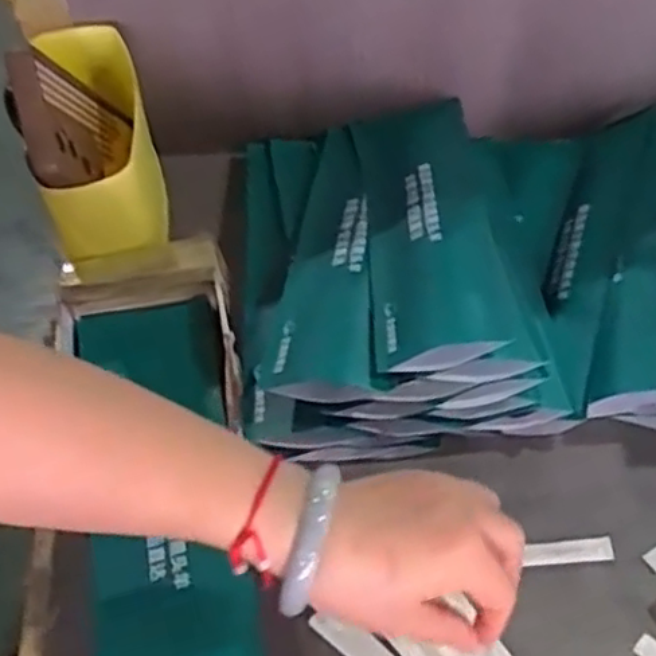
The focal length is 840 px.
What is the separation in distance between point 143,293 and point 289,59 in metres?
0.224

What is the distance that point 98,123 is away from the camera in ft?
1.878

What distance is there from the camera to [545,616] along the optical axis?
1.525 feet

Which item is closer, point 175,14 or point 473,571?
point 473,571

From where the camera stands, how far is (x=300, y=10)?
58.9cm

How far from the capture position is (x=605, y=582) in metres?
0.475

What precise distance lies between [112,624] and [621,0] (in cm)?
51.7

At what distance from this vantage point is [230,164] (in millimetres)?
683

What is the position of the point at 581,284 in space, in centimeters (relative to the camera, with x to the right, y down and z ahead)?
(17.2, -3.0, 55.2)

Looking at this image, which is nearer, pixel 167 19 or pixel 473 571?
pixel 473 571

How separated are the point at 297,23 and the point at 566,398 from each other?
1.076 ft

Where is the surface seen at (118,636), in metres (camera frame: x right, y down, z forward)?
(-0.103, 0.154, 0.434)

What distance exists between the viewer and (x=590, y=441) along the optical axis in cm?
52.8

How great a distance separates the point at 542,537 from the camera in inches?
19.28

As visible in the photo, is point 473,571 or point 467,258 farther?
point 467,258

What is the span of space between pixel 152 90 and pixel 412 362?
37.7 cm

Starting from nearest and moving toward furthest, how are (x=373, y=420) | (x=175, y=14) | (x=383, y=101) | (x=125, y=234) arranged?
(x=373, y=420)
(x=125, y=234)
(x=175, y=14)
(x=383, y=101)

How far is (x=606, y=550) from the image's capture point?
48.6 cm

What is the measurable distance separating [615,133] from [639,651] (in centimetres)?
38.8

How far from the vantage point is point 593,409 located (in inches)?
19.33

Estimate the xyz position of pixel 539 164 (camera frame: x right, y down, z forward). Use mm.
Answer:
(168, -129, 647)

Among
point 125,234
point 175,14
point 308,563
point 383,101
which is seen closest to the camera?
point 308,563

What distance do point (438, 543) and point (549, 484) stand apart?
163 mm
